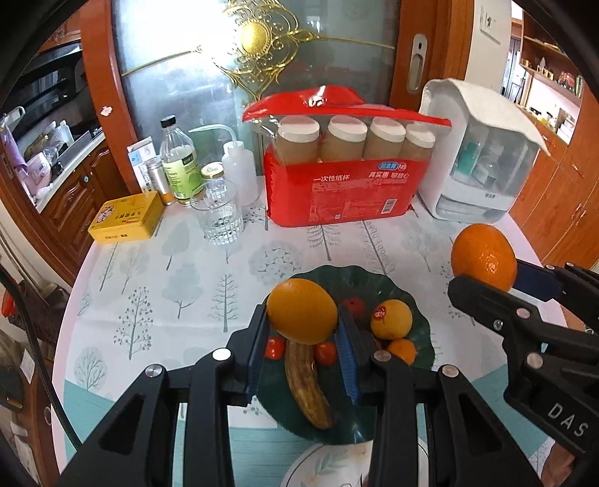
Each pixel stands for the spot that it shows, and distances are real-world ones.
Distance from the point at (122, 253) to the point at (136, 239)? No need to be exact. Roughly 42 millimeters in a straight line.
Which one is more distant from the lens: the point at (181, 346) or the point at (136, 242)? The farther one is the point at (136, 242).
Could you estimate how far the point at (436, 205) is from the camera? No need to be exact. It's about 419 millimeters away.
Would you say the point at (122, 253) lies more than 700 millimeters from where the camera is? No.
